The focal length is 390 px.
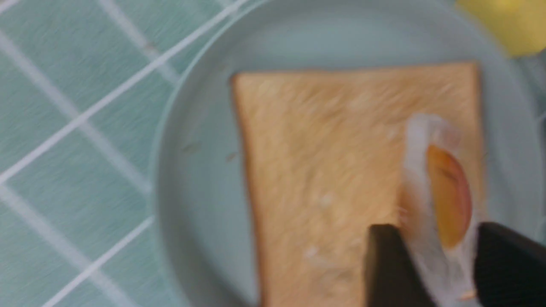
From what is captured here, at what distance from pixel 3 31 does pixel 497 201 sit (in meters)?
0.244

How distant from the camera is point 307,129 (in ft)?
0.552

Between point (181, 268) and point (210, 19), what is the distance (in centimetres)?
11.1

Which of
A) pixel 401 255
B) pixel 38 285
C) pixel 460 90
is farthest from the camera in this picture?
pixel 460 90

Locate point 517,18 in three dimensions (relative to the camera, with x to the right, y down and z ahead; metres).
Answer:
(0.111, -0.067, 0.182)

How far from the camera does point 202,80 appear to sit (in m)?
0.170

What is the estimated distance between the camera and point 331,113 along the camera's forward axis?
0.170m

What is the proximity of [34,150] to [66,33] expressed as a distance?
0.163 feet

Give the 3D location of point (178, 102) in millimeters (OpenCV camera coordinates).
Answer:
(-44, -25, 166)

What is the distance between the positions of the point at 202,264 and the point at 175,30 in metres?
0.105

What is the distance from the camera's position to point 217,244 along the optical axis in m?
0.179

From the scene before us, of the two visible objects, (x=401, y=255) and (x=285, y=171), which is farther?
(x=285, y=171)

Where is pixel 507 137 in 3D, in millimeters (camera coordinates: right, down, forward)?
(118, -12, 204)

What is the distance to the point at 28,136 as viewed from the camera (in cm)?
15.8

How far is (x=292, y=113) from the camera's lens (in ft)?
0.549

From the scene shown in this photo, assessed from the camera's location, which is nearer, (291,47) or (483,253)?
(483,253)

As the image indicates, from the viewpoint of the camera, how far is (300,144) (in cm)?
16.8

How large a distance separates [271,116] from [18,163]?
0.105 m

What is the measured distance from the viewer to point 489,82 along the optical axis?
0.649ft

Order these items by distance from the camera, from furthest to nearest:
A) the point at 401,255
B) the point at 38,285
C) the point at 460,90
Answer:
the point at 460,90, the point at 38,285, the point at 401,255

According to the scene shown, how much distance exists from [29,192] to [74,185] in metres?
0.017

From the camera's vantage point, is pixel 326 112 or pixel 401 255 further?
pixel 326 112

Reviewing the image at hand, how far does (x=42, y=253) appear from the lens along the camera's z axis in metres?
0.161
